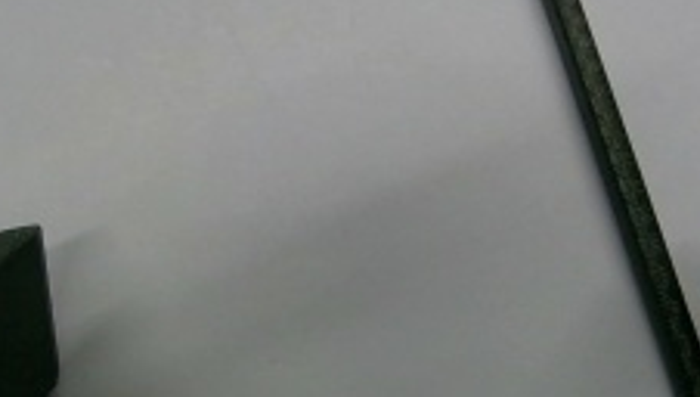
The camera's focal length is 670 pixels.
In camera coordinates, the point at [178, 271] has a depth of 4.3in.
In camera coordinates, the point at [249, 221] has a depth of 4.3in.
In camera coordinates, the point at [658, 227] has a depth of 4.4in.
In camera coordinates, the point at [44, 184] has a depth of 4.4in.
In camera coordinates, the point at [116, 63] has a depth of 4.8in.
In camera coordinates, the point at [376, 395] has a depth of 4.0in.
